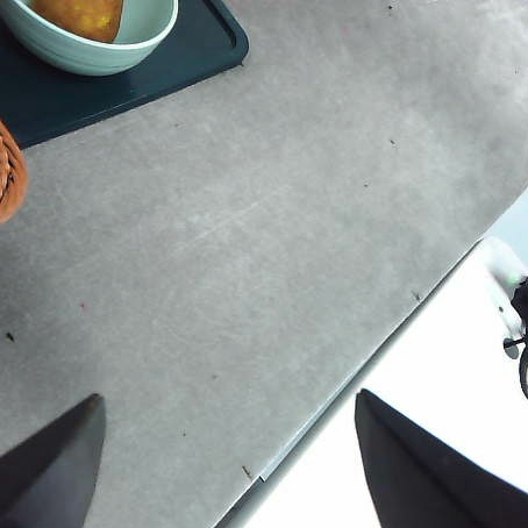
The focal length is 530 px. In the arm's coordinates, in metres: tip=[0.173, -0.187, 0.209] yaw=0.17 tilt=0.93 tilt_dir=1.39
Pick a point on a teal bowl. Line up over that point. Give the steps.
Teal bowl: at (147, 22)
Spot straight below the gripper: (85, 495)
Offset right in the image ≈ -0.004 m
Offset up in the image ≈ 0.306 m
Image right, in the arm's axes = (cos(yaw), sin(yaw)) = (cos(0.17), sin(0.17)) = (0.986, 0.169)
Image up, in the arm's axes = (-sin(yaw), cos(yaw)) = (-0.169, 0.986)
Move = offset right · image right + offset up · image up = -0.004 · (0.986, 0.169) + 0.306 · (-0.169, 0.986) = (-0.056, 0.301) m
Goal = tip + move = (0.173, -0.187) + (-0.056, 0.301) = (0.117, 0.114) m
Distance to move = √((-0.056)² + 0.301²) = 0.306 m
Already lined up (within 0.02 m)? 0.306 ≥ 0.02, so no
